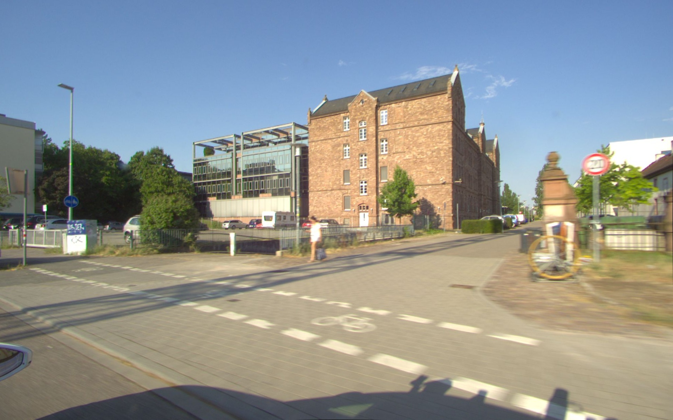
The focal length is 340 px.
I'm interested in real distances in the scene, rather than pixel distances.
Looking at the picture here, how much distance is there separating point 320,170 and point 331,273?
4515 centimetres

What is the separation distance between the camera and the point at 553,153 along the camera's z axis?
1223cm

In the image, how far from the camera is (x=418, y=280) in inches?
342

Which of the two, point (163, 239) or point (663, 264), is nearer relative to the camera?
point (663, 264)

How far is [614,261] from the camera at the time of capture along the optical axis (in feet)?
32.6

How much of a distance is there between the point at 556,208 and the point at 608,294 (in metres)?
6.19

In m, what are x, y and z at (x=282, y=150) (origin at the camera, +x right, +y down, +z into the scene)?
(-9.14, -10.62, 57.74)

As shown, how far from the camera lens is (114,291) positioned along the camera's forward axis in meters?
7.68

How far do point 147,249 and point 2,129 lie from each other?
165 ft

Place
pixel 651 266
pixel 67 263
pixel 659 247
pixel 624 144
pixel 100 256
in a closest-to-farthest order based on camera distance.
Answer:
pixel 651 266 < pixel 659 247 < pixel 67 263 < pixel 100 256 < pixel 624 144

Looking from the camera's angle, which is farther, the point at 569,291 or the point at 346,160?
the point at 346,160

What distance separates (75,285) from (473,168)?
61341 millimetres

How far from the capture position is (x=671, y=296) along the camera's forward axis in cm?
634

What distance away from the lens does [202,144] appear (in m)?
72.1

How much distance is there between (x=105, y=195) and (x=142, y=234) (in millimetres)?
56609

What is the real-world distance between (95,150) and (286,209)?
3576 centimetres

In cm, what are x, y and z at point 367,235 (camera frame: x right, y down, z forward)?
(200, 121, 2222)

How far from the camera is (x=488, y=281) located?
8778 millimetres

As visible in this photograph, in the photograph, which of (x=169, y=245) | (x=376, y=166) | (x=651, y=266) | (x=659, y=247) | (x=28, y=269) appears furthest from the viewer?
(x=376, y=166)

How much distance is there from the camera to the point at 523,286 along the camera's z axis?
7.99 meters

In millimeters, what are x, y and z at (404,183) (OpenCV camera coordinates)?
(7654, -3619, 38997)

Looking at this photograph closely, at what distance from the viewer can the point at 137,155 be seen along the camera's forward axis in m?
66.2

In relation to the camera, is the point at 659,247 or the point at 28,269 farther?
the point at 28,269
